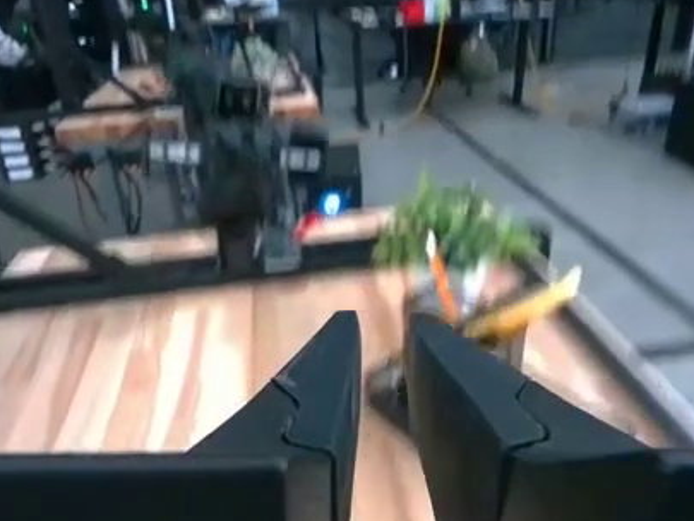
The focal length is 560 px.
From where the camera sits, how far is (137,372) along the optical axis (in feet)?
1.986

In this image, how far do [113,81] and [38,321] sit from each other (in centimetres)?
146.9

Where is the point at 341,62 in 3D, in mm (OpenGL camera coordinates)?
(-44, 1701, -4748)

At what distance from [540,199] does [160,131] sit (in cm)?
209.8

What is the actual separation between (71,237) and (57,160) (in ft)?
3.951

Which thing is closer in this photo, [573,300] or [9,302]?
[573,300]

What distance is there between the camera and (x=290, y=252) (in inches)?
30.09

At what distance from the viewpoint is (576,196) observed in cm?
300.2

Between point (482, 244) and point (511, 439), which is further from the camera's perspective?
point (482, 244)

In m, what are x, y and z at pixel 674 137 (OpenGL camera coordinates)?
(1.958, 0.734, -3.321)

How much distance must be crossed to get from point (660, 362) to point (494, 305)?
1.617 metres

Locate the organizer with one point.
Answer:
(497, 307)

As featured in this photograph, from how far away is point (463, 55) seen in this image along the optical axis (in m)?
4.668

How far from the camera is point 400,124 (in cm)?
447.0

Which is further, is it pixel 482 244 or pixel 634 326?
pixel 634 326

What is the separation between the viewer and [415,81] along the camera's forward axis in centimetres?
484.0

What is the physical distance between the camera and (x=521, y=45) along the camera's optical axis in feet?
15.038

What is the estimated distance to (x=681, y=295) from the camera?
213.3 centimetres
